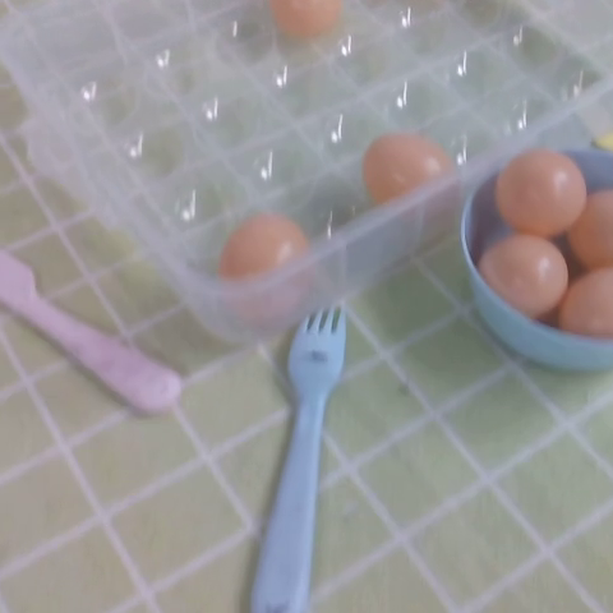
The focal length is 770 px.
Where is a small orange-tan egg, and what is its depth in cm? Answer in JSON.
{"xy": [522, 267], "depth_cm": 34.7}
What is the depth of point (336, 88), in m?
0.464
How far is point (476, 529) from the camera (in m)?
0.323
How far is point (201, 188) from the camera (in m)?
0.419
